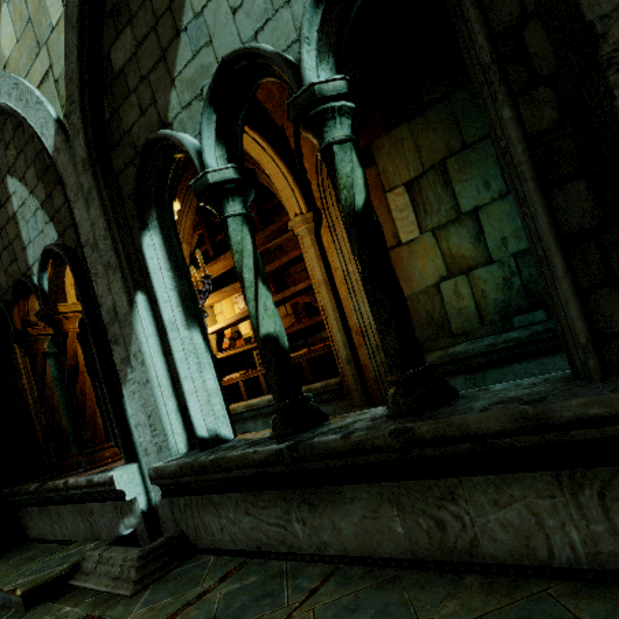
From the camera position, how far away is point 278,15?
2.68m

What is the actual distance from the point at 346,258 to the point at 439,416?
452cm

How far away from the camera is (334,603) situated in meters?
2.17

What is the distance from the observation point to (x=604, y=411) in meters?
1.44

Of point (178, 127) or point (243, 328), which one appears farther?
point (243, 328)

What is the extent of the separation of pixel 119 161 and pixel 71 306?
6.47 feet

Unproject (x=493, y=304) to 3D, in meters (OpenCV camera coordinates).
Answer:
(2.43, -0.07, 5.53)

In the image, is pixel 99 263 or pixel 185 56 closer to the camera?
pixel 185 56

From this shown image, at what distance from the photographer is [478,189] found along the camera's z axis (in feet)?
18.1

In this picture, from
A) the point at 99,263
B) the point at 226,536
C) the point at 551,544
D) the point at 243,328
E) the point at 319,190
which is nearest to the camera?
the point at 551,544

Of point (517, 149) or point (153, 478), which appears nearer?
point (517, 149)

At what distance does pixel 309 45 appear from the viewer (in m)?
2.45

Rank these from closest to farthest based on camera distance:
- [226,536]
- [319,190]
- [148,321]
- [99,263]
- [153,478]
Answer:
[226,536] < [153,478] < [148,321] < [99,263] < [319,190]

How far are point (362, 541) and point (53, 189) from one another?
15.1 ft

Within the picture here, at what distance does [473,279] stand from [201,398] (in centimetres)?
388

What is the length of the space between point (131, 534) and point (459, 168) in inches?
218

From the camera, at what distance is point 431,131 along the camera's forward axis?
5867 mm

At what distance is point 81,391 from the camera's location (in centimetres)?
506

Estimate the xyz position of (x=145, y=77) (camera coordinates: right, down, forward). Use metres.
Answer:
(-1.25, -1.80, 3.59)

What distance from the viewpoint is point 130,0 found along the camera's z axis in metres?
3.61

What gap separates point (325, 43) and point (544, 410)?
2.20 meters

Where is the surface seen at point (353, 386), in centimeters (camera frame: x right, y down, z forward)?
(64, 110, 615)

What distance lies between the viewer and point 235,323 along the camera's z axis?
863 centimetres
